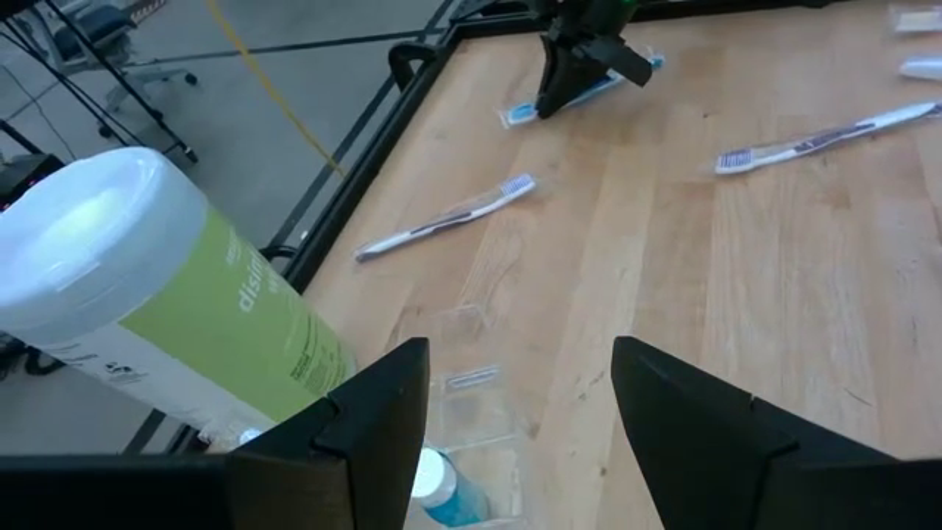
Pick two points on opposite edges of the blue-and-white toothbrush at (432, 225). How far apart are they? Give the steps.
Physical size ≈ 18.4 cm
Edge pixels: (358, 260), (534, 180)
Size in pixels = √((534 - 358)² + (260 - 180)²) = 193 px
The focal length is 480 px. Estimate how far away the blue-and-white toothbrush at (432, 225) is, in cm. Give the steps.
Depth = focal length · physical size / size in pixels = 480 · 18.4 / 193 = 45.8 cm
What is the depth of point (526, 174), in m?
0.448
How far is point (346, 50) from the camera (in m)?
2.863
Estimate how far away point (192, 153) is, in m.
2.534
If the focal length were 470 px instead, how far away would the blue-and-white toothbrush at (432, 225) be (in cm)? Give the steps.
Depth = focal length · physical size / size in pixels = 470 · 18.4 / 193 = 44.8 cm
